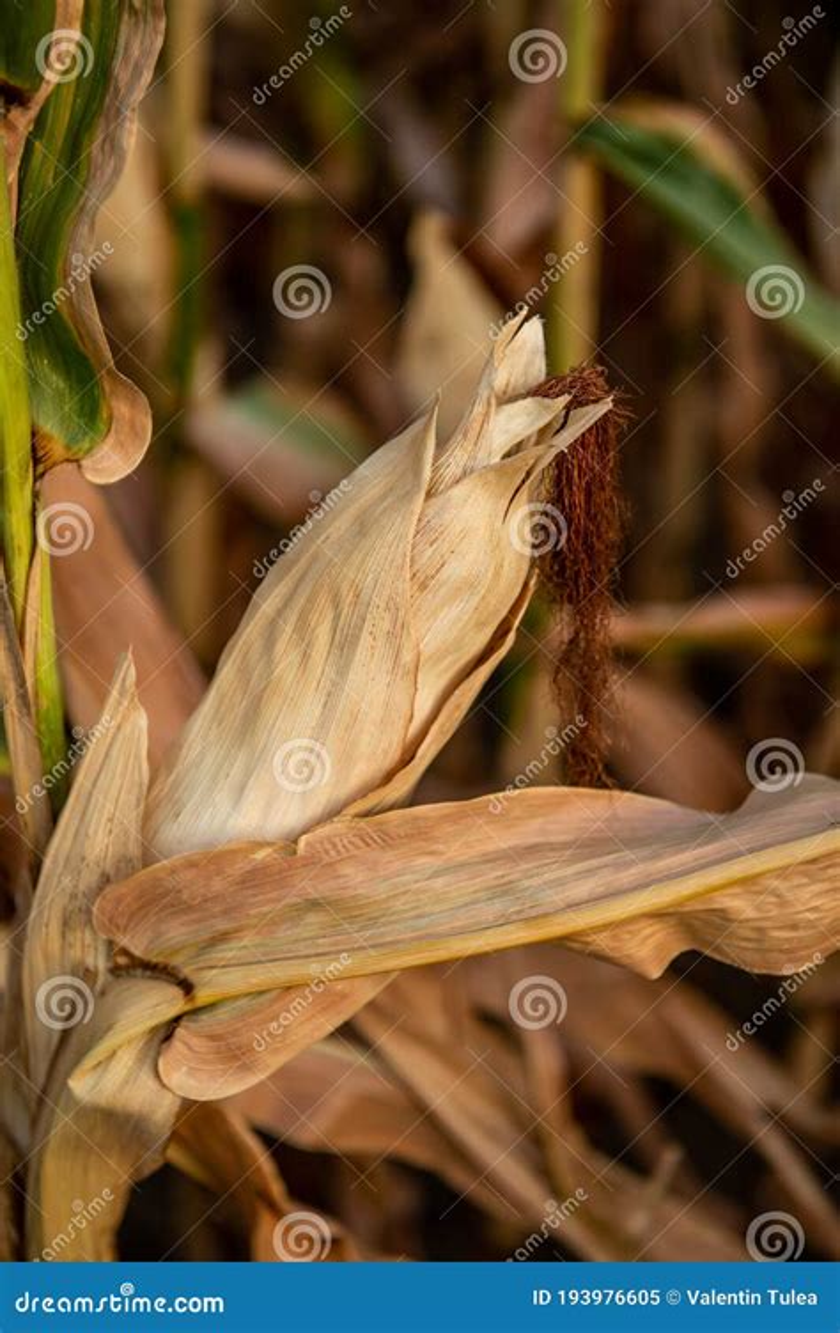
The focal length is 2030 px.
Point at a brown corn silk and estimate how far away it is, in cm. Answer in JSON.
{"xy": [583, 568], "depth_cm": 59.5}
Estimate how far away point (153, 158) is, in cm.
73.7
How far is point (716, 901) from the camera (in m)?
0.575
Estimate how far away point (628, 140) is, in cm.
67.2
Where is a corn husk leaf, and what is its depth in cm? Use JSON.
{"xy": [490, 890], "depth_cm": 56.3}
